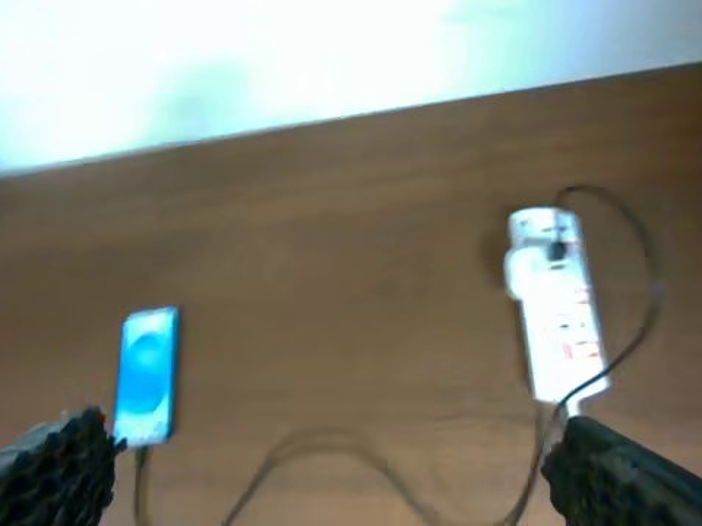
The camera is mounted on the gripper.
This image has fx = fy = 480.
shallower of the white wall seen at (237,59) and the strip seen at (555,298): the strip
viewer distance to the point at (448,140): 62.7 cm
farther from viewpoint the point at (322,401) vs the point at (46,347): the point at (46,347)
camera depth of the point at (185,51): 55.5 cm
